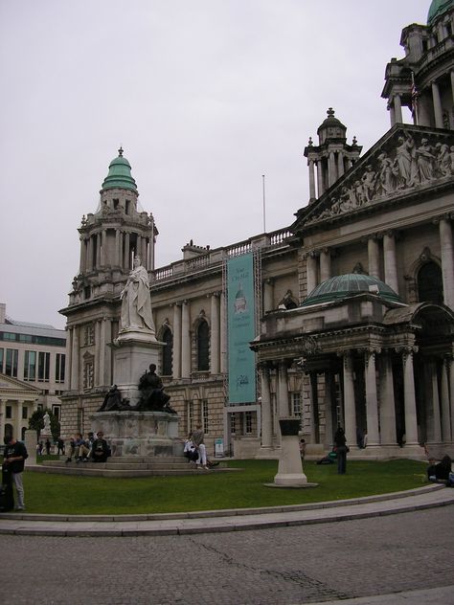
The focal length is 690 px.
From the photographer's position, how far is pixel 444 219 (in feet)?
136

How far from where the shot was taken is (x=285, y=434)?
65.1ft

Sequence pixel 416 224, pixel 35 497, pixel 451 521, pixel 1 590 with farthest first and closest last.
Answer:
pixel 416 224
pixel 35 497
pixel 451 521
pixel 1 590

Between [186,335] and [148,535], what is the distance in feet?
176

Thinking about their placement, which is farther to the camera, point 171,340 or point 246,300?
point 171,340

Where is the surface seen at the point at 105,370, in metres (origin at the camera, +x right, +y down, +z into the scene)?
(-13.13, 7.42, 74.31)

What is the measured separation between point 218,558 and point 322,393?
35406mm

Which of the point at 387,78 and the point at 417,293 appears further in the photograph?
the point at 387,78

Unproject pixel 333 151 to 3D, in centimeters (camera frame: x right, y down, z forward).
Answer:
(847, -1197, 5441)

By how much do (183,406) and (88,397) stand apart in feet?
54.7

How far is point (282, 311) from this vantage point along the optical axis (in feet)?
130

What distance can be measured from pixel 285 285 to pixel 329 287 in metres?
18.0

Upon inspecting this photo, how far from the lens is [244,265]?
58406mm

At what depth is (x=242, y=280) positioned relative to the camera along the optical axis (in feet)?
191

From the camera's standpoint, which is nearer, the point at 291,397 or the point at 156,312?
the point at 291,397

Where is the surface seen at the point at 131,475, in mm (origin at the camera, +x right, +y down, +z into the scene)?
(-3044, 5522, 21906)

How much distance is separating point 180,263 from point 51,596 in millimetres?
61177

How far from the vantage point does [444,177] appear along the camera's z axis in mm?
41281

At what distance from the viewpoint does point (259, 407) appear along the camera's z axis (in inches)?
2085

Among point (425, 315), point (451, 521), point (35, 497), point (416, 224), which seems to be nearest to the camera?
point (451, 521)

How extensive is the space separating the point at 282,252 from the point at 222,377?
1244 centimetres

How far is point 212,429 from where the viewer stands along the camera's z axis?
2421 inches

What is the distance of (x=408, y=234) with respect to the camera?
146 ft
